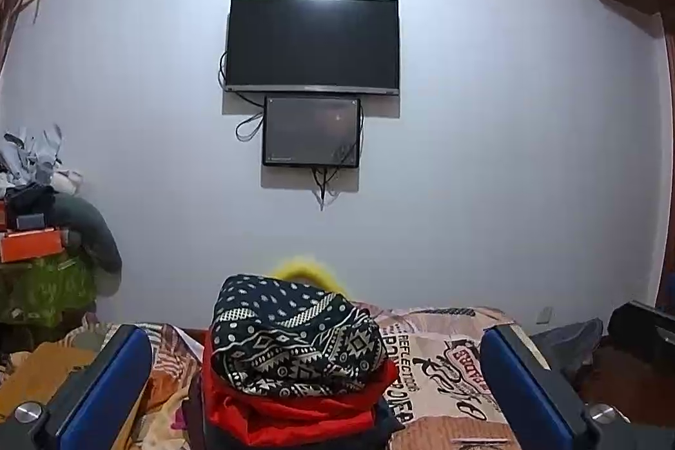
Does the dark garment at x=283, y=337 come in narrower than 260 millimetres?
yep

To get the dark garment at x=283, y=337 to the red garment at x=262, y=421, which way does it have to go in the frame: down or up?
down

